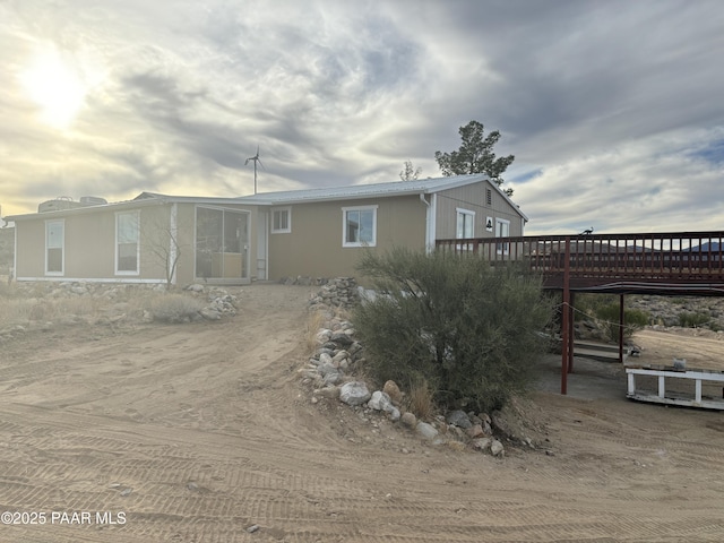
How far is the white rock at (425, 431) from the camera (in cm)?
544.9
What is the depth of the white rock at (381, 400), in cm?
569.1
